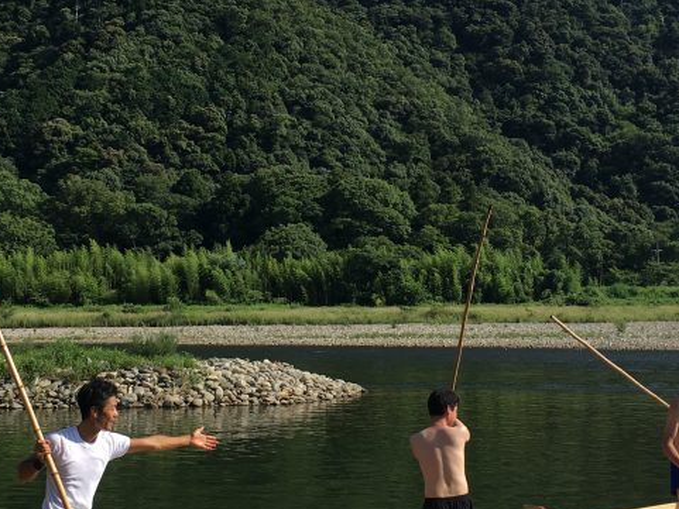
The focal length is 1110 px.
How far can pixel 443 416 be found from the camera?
27.3ft

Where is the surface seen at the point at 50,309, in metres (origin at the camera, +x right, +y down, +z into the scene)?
(-14.86, 2.82, 57.05)

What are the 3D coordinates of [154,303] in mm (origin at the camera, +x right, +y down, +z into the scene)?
(-10049, 2676, 60360)

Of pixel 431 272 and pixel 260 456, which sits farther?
pixel 431 272

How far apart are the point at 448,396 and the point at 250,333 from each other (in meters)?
40.6

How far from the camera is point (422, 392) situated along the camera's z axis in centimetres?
2872

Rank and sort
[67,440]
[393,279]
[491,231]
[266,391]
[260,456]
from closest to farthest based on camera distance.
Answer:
[67,440] → [260,456] → [266,391] → [393,279] → [491,231]

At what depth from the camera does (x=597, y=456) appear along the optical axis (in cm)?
1841

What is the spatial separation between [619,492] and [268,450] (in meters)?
6.08

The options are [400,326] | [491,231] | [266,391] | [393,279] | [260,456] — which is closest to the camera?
[260,456]

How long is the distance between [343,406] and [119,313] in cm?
3138

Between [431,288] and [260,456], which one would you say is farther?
[431,288]

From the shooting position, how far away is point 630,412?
2449 cm

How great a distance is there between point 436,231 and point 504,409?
52.5 metres

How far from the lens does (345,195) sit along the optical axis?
260 feet

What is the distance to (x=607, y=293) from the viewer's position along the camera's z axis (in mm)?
66429

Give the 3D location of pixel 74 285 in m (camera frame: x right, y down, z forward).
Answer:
(-14.31, 1.67, 59.84)

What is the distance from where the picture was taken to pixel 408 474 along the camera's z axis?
1647 centimetres

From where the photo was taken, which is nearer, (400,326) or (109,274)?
(400,326)

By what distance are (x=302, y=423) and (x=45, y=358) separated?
7.11 meters

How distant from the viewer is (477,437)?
2045 centimetres

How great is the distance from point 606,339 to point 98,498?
34505 millimetres

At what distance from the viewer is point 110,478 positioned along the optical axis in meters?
16.1
